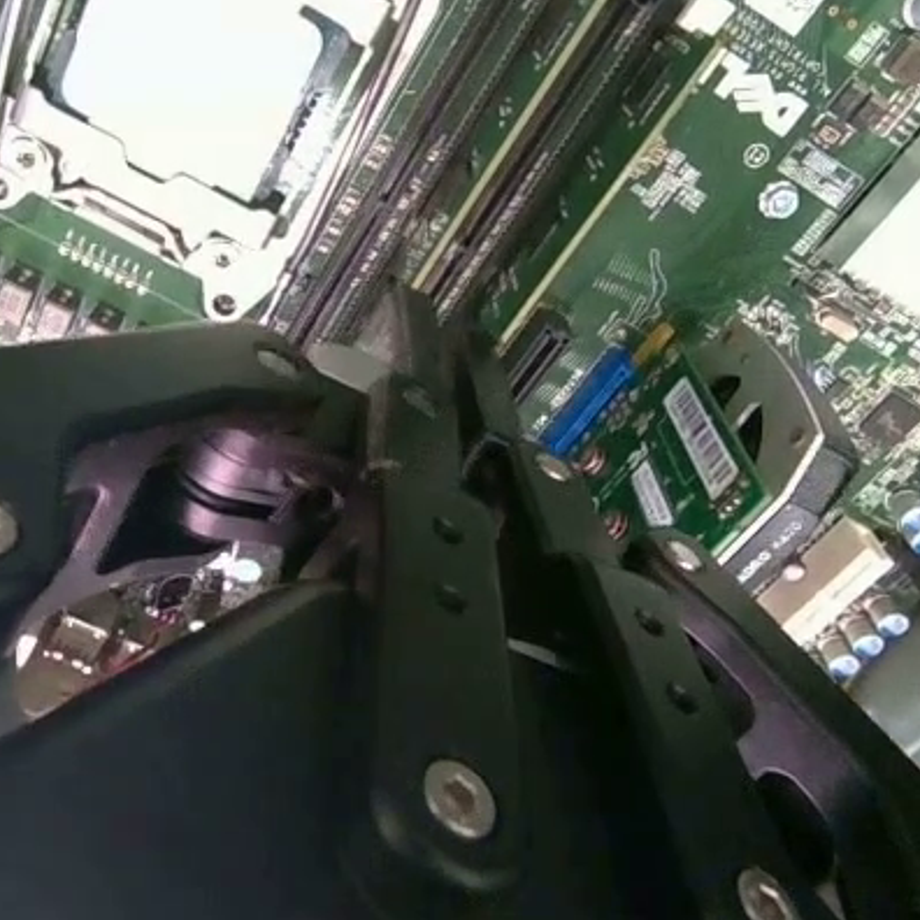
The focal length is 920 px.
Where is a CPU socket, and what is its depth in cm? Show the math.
Pixel: (217, 38)
Edges: (1, 12), (383, 114)
Apparent size = sqrt((383 - 1)**2 + (114 - 12)**2) = 395 px
Real size ~ 7.9 cm
Distance = focal length * real size / apparent size = 920 * 7.9 / 395 = 18.4 cm
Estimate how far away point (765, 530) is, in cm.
15.5
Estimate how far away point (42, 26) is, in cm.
18.1
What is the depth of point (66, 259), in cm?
21.1
